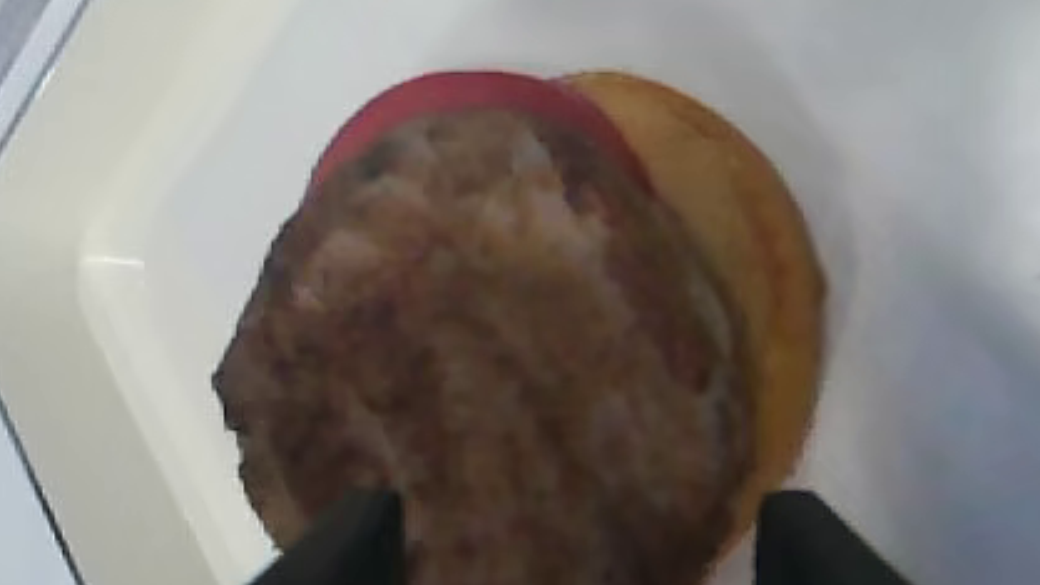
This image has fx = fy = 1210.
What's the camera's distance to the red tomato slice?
189 millimeters.
